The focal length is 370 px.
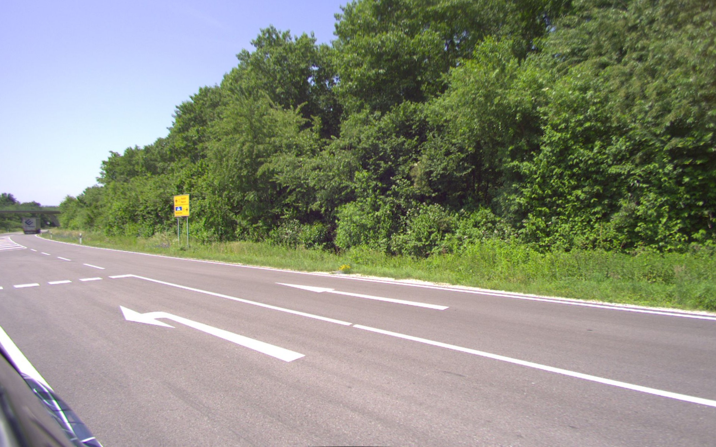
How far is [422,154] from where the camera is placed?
16580mm

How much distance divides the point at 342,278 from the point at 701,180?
9.61 m

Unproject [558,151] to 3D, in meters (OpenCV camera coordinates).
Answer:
(6.38, -2.13, 11.49)

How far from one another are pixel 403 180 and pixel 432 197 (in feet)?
5.35

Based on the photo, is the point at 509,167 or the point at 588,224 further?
the point at 509,167

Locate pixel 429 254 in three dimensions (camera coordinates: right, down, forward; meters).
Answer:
(3.19, 1.28, 15.37)

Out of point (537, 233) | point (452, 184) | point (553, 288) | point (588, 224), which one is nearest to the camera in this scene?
point (553, 288)

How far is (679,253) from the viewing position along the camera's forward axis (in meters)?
8.75

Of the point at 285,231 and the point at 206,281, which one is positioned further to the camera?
the point at 285,231

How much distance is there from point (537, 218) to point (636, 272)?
3739mm

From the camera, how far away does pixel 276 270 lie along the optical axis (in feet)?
41.6

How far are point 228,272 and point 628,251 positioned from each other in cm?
1202

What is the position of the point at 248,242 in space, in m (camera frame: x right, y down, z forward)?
(-6.61, 1.23, 23.62)

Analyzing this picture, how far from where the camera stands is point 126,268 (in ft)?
47.5

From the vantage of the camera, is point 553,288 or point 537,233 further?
point 537,233

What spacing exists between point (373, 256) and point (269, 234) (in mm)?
9958

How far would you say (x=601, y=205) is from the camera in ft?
36.2

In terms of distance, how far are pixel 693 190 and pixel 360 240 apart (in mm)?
11261

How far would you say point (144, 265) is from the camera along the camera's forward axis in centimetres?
1588

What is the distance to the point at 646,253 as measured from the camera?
916cm

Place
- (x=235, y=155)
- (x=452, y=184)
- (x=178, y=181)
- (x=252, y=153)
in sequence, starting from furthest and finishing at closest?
(x=178, y=181) > (x=235, y=155) > (x=252, y=153) > (x=452, y=184)

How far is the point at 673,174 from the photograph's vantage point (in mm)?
9655

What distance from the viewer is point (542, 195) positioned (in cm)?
1184
